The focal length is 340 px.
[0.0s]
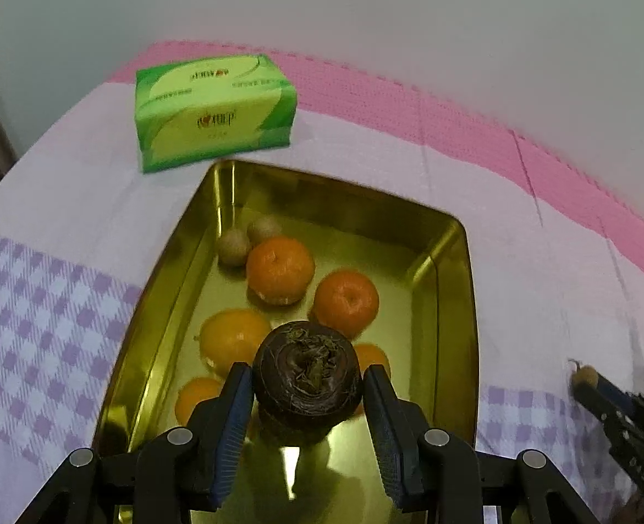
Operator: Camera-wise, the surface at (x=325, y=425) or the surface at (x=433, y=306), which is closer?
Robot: The surface at (x=325, y=425)
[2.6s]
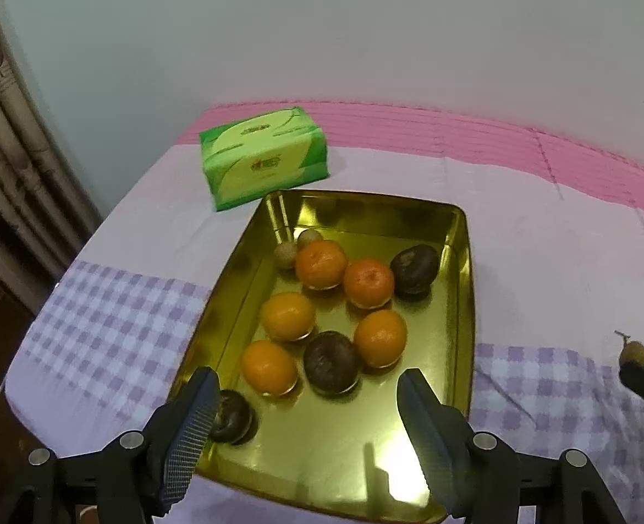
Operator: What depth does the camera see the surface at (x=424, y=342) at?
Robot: 24.5 centimeters
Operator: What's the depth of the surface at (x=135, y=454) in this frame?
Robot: 6.2 centimeters
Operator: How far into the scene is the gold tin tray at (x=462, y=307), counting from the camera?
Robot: 23.7 centimeters
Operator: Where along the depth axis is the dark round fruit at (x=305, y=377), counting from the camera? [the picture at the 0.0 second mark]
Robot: 10.8 centimeters
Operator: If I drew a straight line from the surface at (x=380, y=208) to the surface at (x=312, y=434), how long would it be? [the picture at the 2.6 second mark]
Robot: 19.4 centimeters
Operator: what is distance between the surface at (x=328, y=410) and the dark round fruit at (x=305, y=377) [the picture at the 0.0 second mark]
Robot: 1.4 centimeters
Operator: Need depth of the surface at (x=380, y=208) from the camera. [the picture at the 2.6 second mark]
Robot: 29.5 centimeters
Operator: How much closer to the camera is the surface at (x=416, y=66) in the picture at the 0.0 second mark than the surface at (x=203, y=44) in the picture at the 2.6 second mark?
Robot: 9.6 centimeters
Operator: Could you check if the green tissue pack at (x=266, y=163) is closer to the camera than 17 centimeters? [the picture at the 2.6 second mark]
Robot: No
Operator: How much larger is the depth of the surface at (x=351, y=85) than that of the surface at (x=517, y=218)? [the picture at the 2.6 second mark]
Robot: 17.8 centimeters
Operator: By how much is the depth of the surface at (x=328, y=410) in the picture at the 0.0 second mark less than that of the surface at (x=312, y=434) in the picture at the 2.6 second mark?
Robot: 10.2 centimeters
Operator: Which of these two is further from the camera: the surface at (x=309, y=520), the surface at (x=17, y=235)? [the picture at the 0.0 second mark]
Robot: The surface at (x=17, y=235)
